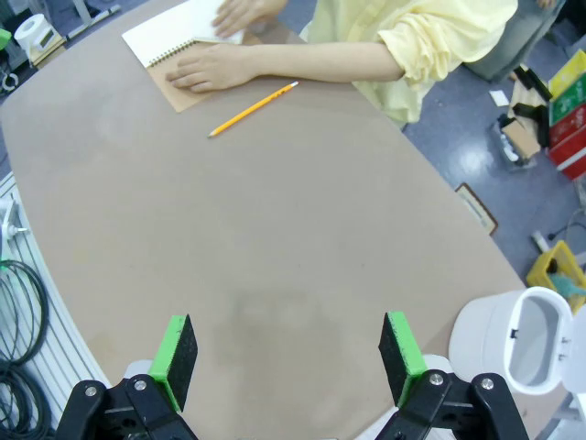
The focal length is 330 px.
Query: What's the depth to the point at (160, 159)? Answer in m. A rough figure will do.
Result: ~0.48 m.
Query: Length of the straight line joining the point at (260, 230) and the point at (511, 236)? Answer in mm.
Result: ~1601 mm.
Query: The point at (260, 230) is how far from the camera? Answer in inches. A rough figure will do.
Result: ~18 in.
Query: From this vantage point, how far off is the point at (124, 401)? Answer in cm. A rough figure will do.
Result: ~8 cm.
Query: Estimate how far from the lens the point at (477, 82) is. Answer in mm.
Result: ~1785 mm.
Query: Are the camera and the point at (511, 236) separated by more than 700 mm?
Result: Yes.
